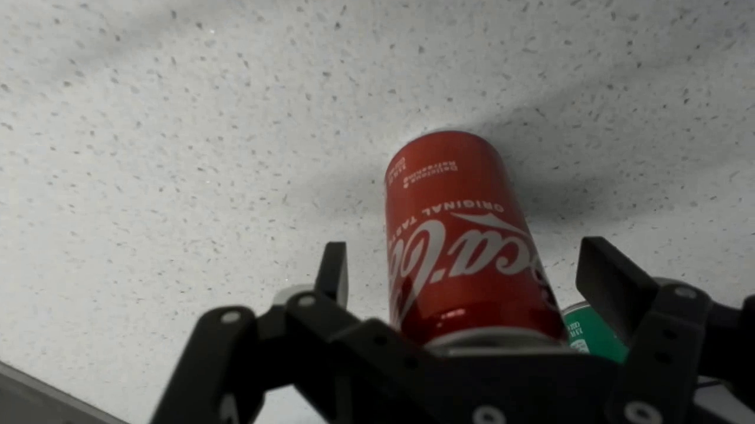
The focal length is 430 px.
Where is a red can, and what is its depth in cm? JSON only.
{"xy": [460, 236], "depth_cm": 14.1}
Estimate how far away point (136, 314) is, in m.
0.282
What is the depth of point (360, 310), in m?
0.285
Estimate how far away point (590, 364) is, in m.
0.090
